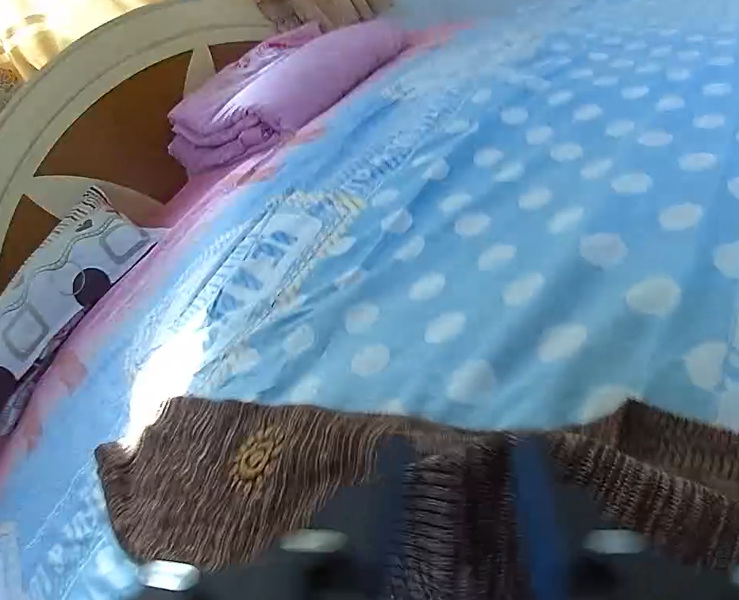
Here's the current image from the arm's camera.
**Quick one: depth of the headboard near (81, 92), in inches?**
Roughly 40.6 inches

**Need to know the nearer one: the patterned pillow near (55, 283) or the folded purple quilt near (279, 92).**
The patterned pillow

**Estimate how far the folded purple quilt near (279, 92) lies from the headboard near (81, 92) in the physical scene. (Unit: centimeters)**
Roughly 57.3 centimeters

